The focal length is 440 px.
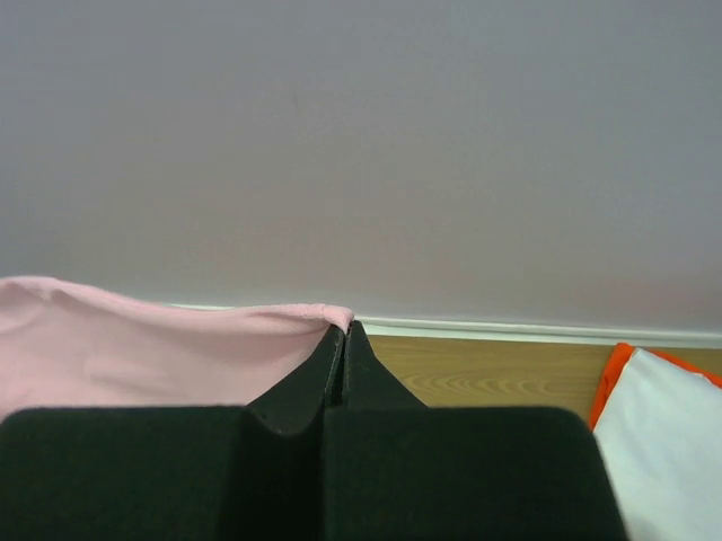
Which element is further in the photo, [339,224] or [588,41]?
[339,224]

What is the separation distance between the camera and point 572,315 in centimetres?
54.9

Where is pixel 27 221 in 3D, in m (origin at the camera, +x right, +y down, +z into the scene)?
(-0.434, -0.066, 0.564)

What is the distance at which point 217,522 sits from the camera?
33 mm

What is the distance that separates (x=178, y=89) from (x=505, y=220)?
322 millimetres

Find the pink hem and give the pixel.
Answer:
[170,339]

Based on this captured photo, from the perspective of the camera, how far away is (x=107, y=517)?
0.03m

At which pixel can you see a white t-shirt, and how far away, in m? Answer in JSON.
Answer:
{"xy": [666, 440], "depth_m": 0.400}

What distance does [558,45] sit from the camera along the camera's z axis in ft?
0.99

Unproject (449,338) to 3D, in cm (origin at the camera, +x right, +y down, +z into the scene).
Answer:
(11.0, 8.5, 57.2)

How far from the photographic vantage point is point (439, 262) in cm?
50.5

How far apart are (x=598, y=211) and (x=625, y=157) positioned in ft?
0.20

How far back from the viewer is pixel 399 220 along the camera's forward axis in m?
0.46

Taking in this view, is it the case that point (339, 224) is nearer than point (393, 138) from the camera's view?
No

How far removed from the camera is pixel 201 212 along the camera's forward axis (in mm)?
497

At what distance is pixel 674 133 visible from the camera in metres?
0.34

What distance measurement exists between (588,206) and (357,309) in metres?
0.32

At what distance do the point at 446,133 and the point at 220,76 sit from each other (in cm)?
19.1

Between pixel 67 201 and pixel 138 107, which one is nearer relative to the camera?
pixel 138 107
